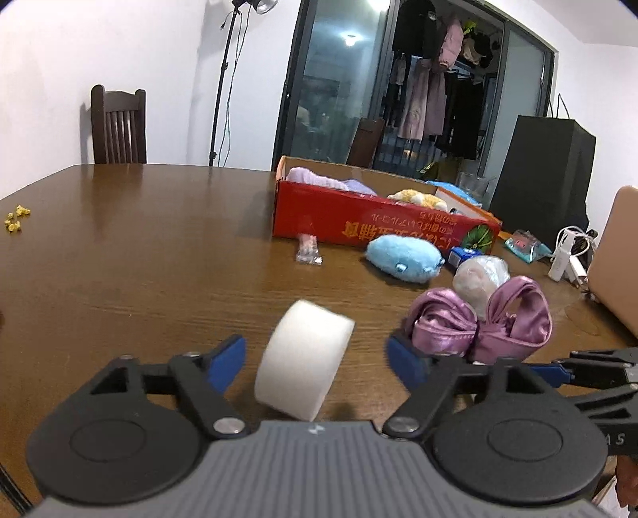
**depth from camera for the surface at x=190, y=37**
119.3 cm

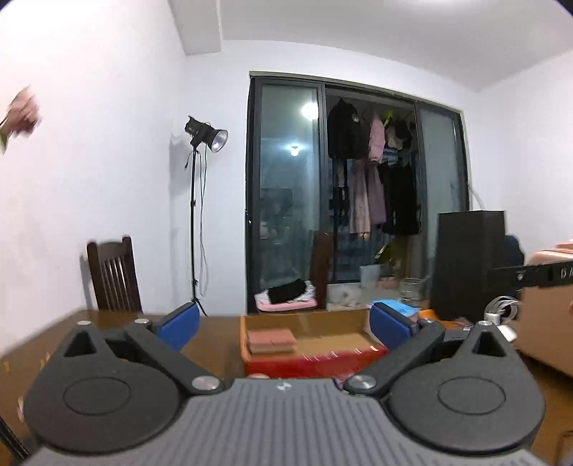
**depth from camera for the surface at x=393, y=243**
378.0 cm

